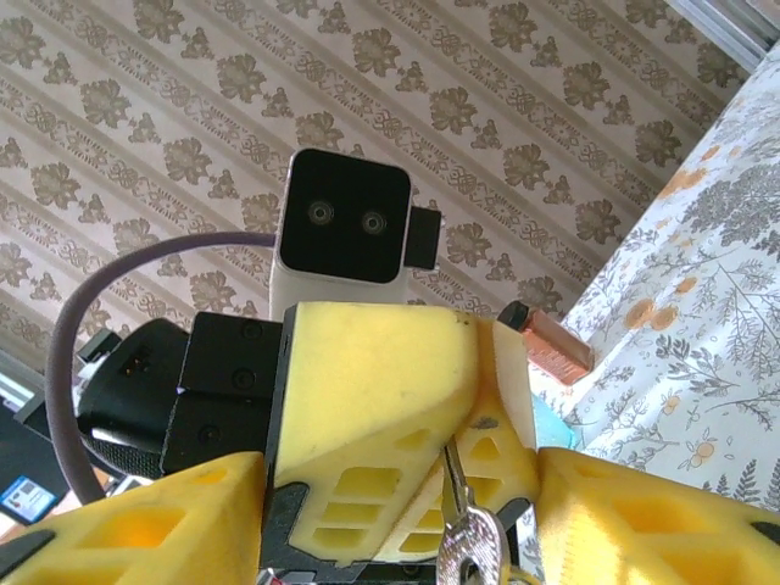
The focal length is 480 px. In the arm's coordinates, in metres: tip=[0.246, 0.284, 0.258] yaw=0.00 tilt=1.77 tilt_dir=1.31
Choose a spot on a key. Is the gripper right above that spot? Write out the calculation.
Key: at (475, 547)
Going straight down, the gripper lands at: (438, 500)
Gap right in the picture: about 0.008 m
Gap up in the picture: about -0.027 m
Picture right, in the arm's axes = (cos(yaw), sin(yaw)) = (cos(0.00), sin(0.00)) = (1.000, 0.000)
Picture up, in the arm's axes = (-sin(yaw), cos(yaw)) = (0.000, 1.000)
Move = gap right * picture right + gap up * picture up = 0.008 * (1.000, 0.000) + (-0.027) * (0.000, 1.000) = (0.008, -0.027) m
Goal = tip + move = (0.246, 0.284) + (0.008, -0.027) = (0.254, 0.257) m
Length of the move = sqrt(0.008^2 + (-0.027)^2) = 0.028 m
Lined up (within 0.02 m)? 0.028 >= 0.02, so no
